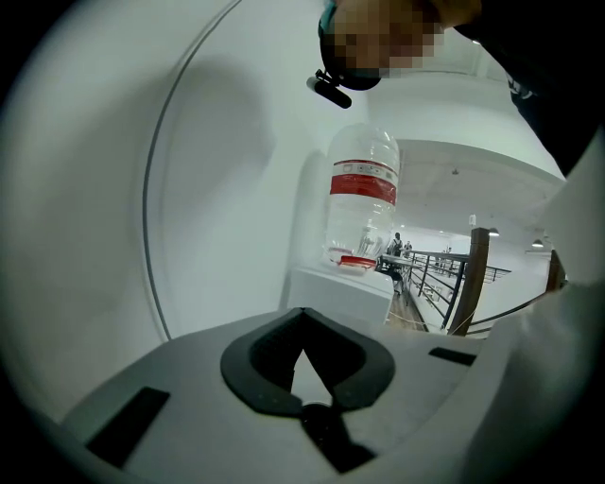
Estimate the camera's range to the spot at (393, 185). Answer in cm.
33.7 cm.
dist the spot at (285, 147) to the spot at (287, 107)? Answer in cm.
11.2 cm.
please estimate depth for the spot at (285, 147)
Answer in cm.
31.3 cm.
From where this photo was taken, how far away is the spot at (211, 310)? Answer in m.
0.220 m.
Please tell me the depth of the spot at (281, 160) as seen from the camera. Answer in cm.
30.9 cm.
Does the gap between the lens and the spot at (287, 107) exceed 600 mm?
Nope.
